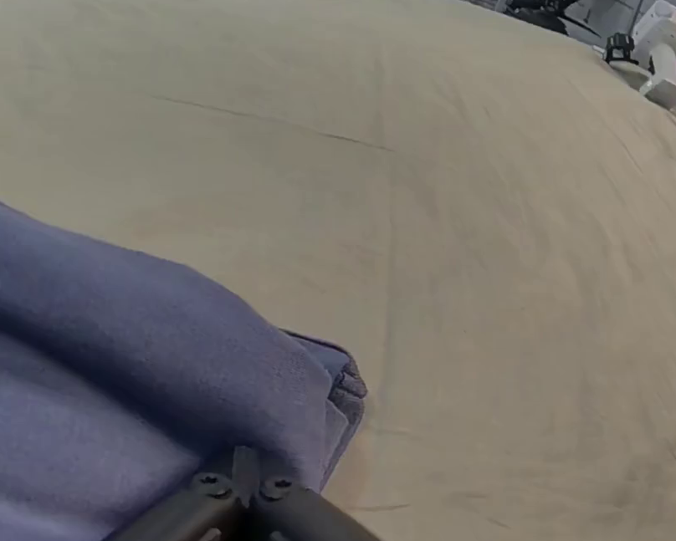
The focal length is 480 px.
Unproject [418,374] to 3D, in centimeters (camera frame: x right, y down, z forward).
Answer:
(3.0, 3.7, 17.0)

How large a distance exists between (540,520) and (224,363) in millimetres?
118

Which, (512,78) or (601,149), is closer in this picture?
(601,149)

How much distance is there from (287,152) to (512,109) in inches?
9.98

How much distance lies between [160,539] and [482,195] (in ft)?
0.824

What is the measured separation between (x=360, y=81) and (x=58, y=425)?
332 millimetres

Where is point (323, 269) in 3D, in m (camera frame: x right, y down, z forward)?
(-0.006, 0.000, 0.196)

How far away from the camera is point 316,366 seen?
127 millimetres

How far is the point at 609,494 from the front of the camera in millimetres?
151

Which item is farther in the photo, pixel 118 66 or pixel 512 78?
pixel 512 78

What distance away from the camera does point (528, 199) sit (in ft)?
0.935

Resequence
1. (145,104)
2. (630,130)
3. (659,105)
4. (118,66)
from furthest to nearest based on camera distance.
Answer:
(659,105) > (630,130) > (118,66) > (145,104)

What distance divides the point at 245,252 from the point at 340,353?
0.063 metres

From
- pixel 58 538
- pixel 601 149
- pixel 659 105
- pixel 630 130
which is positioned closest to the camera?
pixel 58 538

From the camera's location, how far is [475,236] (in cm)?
24.2

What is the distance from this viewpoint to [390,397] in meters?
0.160

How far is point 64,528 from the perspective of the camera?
84mm

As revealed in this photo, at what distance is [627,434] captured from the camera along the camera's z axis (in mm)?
173

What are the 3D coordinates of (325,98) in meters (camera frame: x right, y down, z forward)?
(-0.007, -0.119, 0.317)

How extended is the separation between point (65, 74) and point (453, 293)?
0.921 feet

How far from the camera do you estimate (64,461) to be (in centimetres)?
9.1

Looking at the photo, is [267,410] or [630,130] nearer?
[267,410]

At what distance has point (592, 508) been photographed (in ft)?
0.479
